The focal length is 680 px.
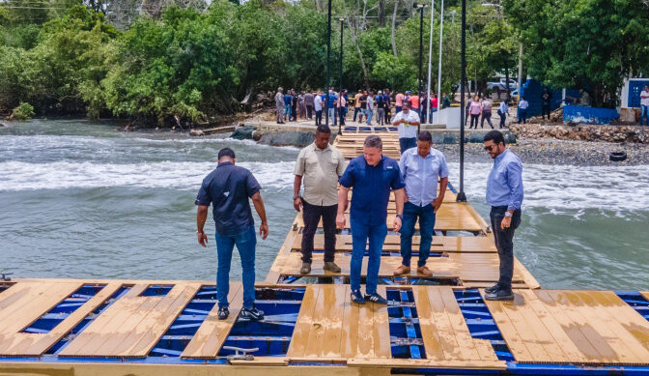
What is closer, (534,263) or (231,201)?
(231,201)

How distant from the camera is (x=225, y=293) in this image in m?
6.64

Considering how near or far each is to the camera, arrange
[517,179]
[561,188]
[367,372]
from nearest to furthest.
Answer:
1. [367,372]
2. [517,179]
3. [561,188]

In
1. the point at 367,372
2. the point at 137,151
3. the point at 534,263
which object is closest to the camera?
the point at 367,372

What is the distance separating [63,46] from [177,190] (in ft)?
123

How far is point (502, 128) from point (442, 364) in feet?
89.9

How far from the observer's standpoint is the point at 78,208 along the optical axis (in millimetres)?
18718

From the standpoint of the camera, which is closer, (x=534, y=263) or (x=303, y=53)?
(x=534, y=263)

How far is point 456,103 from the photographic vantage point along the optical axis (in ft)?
145

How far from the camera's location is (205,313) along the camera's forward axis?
22.8 ft

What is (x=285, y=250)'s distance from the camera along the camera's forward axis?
31.5 feet

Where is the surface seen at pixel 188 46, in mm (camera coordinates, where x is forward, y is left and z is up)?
(43836, 8721, 9065)

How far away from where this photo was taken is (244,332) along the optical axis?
670 centimetres

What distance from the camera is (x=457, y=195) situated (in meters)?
14.2

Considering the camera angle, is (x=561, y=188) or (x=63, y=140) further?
(x=63, y=140)

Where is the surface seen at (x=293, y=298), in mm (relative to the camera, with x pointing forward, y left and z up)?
(7627, 353, -1239)

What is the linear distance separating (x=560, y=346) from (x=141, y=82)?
137 feet

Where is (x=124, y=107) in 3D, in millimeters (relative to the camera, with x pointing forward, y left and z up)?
(44795, 13149, 5260)

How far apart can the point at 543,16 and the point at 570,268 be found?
882 inches

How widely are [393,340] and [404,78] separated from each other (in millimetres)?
41956

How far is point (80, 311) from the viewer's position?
6.79 metres

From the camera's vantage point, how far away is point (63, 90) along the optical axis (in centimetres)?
5273

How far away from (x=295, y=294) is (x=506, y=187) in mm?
2640
